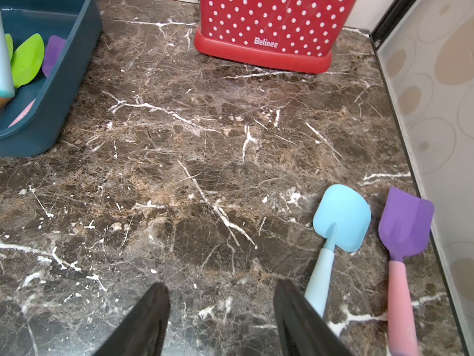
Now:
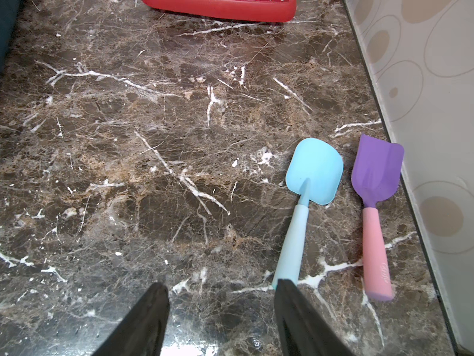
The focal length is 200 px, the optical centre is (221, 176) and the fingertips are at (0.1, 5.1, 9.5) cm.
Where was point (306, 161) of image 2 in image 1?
[334, 206]
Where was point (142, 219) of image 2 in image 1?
[177, 242]
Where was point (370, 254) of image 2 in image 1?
[395, 308]
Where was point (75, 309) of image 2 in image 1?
[111, 318]
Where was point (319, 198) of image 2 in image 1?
[345, 244]
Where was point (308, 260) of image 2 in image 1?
[331, 306]
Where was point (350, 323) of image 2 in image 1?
out of view
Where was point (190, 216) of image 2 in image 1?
[220, 244]
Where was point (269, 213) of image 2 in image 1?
[295, 253]
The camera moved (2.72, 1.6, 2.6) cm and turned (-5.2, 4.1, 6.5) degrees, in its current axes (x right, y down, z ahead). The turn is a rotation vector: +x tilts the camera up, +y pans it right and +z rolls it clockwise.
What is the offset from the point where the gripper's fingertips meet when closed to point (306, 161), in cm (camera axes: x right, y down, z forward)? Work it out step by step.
In image 1: (334, 206)
Lens distortion: small, but non-square pixels can throw off triangulation
Depth by eye ≈ 27.7 cm
Right of the camera = (x - centre x) · depth / focal length = (306 - 221) · 27.7 / 200 = 11.8 cm
Down from the camera = (y - centre y) · depth / focal length = (161 - 176) · 27.7 / 200 = -2.1 cm
From the fingertips = (right, down, depth) - fingertips = (11.8, -2.1, 27.7) - (0.1, 5.1, 9.5) = (11.7, -7.2, 18.2) cm
If I closed now, would that point be between the fingertips? no
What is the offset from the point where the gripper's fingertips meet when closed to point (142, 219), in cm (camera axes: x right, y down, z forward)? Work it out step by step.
In image 1: (177, 242)
Lens distortion: small
Corrected for the turn = (177, 242) rotated by (5.2, -4.1, -6.5) degrees = (170, 229)
Shift in x = 170 - 142 = 28 px
Pixels from centre = 170 - 221 = -51 px
Depth = (focal length · move right - pixels from centre · move ahead) / shift = (200 · 2.72 - (-51) · 2.6) / 28 = (544 - (-132.6)) / 28 = 676.6 / 28 = 24.2 cm
Right of the camera ≈ -9.6 cm
Down from the camera ≈ 4.9 cm
From the fingertips = (right, down, depth) - fingertips = (-9.6, 4.9, 24.2) - (0.1, 5.1, 9.5) = (-9.7, -0.2, 14.7) cm
If I closed now, would that point be between the fingertips? no
